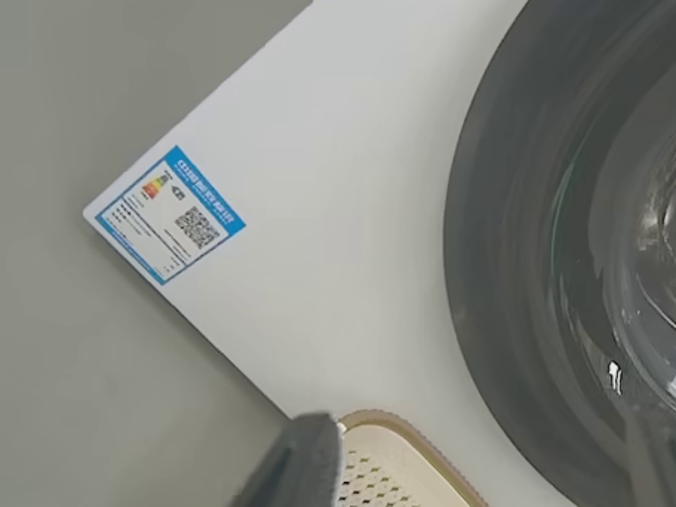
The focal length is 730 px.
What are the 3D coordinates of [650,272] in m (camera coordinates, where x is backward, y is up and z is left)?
(-0.469, -0.012, -0.210)

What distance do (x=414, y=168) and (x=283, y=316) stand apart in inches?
6.59

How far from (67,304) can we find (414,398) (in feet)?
0.841

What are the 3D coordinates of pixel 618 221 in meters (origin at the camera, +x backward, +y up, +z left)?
(-0.434, 0.020, -0.173)

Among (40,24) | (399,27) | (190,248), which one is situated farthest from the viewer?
(40,24)

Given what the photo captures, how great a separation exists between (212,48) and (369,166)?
0.403m

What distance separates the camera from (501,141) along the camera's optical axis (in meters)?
0.392

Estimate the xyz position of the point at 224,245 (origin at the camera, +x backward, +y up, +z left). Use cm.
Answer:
(-53.8, 0.4, 7.6)

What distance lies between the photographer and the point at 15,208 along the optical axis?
0.577 meters

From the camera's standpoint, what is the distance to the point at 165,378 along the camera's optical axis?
23.36 inches

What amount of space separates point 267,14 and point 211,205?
17.42 inches

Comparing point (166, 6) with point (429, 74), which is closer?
point (429, 74)

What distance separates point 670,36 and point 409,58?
0.143m

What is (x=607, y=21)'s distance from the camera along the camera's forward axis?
342 millimetres

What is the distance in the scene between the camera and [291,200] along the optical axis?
498mm

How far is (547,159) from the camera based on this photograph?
1.286 feet

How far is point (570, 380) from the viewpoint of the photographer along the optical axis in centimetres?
45.6

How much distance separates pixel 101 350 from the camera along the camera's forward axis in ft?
1.865

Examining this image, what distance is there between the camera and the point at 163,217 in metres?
0.545

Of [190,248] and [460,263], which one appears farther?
[190,248]

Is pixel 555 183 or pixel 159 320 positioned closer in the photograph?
pixel 555 183

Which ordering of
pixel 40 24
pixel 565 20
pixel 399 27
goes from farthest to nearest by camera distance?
pixel 40 24 → pixel 399 27 → pixel 565 20

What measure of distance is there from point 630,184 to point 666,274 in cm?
9.5
